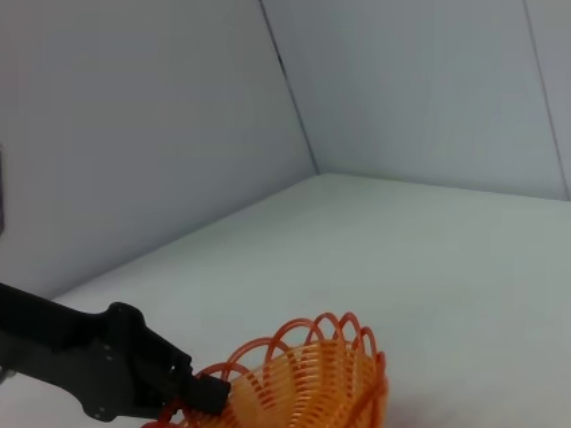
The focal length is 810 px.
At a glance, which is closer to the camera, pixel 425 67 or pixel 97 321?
pixel 97 321

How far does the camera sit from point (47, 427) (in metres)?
0.567

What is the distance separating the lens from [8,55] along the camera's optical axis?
0.818 metres

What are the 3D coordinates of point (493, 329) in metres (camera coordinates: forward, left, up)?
(0.481, -0.125, -0.069)

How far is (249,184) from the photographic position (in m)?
0.952

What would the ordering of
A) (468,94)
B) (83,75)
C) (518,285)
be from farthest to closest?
(83,75), (468,94), (518,285)

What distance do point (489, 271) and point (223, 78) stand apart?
0.460 m

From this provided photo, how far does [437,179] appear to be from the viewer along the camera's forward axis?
0.776 m

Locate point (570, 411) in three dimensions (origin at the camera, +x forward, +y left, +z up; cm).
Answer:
(38.2, -13.6, -9.5)

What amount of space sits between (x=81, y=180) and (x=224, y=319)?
0.303 m

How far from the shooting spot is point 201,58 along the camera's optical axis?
0.905 m

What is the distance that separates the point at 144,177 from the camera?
895mm

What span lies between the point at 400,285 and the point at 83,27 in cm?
45.3

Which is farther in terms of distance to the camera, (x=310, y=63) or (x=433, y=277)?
(x=310, y=63)

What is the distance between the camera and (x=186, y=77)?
90.0 cm

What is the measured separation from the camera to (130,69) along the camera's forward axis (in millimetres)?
872

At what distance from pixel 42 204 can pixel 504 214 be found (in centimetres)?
47.0

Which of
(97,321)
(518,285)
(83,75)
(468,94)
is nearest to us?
(97,321)

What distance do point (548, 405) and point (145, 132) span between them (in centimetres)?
59.8

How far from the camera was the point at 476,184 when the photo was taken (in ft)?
2.381

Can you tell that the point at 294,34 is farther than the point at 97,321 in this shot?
Yes

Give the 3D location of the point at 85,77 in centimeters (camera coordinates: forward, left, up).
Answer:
(85.3, 20.4, 14.0)

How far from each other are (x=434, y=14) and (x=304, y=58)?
242mm
